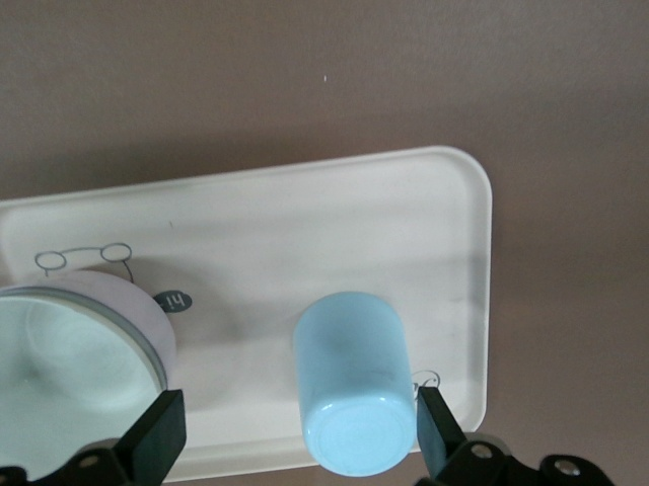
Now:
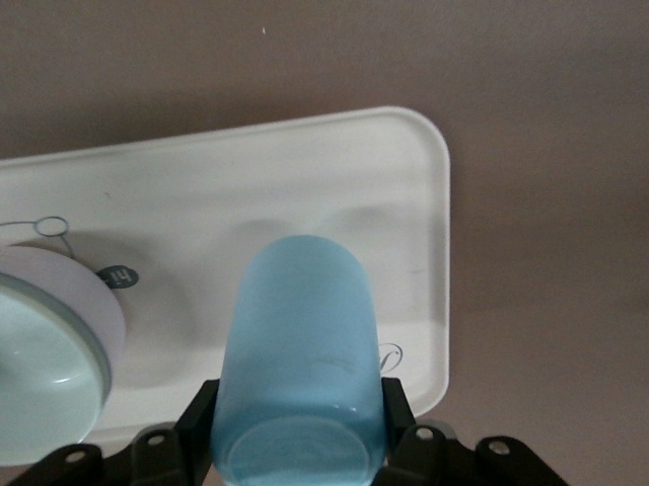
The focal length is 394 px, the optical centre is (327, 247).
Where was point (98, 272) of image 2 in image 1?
[155, 297]
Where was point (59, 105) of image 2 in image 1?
[134, 143]
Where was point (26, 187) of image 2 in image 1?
[97, 217]
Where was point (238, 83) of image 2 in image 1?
[298, 124]
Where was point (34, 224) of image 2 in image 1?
[101, 250]
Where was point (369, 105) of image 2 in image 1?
[417, 145]
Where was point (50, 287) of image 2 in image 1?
[119, 310]
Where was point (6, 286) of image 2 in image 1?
[85, 308]
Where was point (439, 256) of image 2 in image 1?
[479, 286]
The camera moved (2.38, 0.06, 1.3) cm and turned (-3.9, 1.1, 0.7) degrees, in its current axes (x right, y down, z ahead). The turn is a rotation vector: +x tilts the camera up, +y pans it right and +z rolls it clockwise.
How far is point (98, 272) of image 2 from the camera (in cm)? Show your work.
Same point in image 1: (155, 297)
Lens distortion: small
With the camera's turn undone = (155, 297) rotated by (3.9, -1.1, -0.7) degrees = (148, 272)
Disparity in x = 148 - 98 = 50 px
Pixels from centre = 148 - 327 = -179 px
Depth = (focal length * move right - pixels from centre * move ahead) / disparity = (394 * 2.38 - (-179) * 1.3) / 50 = (937.72 - (-232.7)) / 50 = 1170.42 / 50 = 23.4 cm
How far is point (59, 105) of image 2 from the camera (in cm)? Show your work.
Same point in image 1: (134, 143)
Lens distortion: small
With the camera's turn undone = (134, 143) rotated by (3.9, -1.1, -0.7) degrees = (119, 115)
Disparity in x = 119 - 59 = 60 px
Pixels from centre = 119 - 327 = -208 px
Depth = (focal length * move right - pixels from centre * move ahead) / disparity = (394 * 2.38 - (-208) * 1.3) / 60 = (937.72 - (-270.4)) / 60 = 1208.12 / 60 = 20.1 cm
